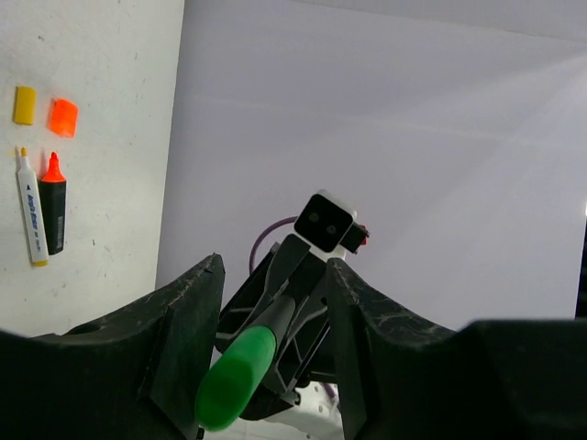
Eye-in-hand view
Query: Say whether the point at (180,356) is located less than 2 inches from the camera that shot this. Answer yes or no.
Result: no
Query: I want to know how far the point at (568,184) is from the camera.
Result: 31.8 inches
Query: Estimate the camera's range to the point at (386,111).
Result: 31.2 inches
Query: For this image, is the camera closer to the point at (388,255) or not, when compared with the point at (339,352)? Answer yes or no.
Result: no
